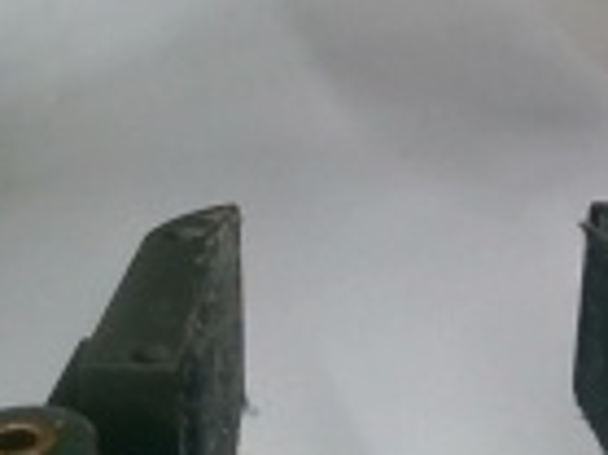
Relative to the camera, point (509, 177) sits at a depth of 9.7 inches.
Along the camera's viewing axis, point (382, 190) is 10.0 inches out.
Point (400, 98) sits 10.8 inches from the camera.
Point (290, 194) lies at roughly 10.3 inches from the camera.
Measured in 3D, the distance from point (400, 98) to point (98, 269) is 3.8 inches.
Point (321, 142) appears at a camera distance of 10.6 inches.
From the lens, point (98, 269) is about 10.2 inches away.
